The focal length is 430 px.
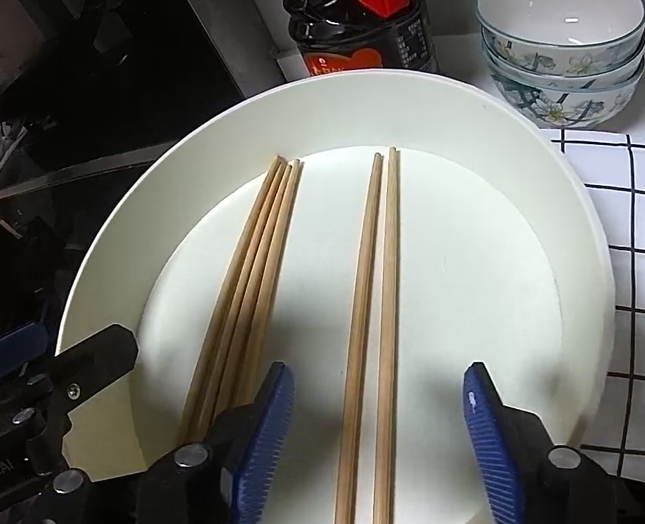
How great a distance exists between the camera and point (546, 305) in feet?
0.603

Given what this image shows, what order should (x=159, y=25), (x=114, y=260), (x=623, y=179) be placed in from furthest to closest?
(x=159, y=25), (x=114, y=260), (x=623, y=179)

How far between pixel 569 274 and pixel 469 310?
0.053 meters

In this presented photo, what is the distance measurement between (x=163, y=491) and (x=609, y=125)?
0.328 metres

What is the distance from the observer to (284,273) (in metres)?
0.253

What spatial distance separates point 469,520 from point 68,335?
23.8 centimetres

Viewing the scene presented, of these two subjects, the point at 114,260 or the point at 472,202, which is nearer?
the point at 472,202

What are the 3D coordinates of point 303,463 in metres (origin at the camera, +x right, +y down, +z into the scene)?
(-0.011, 0.096, 0.189)

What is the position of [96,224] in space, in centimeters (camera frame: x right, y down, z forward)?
(-25.8, -4.3, 43.5)

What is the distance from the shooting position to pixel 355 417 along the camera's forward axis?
0.622 feet

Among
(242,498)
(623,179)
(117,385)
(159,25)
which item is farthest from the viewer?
(159,25)

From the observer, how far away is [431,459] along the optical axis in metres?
0.169

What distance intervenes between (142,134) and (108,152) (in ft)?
0.252

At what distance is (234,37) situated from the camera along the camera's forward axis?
0.335 m

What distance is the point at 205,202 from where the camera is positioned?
0.305 meters

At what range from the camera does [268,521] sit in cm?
17.9

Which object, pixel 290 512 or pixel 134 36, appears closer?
pixel 290 512

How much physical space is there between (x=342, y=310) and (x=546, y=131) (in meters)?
0.186

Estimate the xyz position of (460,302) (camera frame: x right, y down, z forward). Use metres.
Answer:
(0.068, 0.020, 0.203)

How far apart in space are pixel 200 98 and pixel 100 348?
0.297 m

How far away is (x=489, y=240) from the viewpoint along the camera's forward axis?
8.44 inches

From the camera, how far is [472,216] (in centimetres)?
22.6

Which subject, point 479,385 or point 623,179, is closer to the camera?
point 479,385
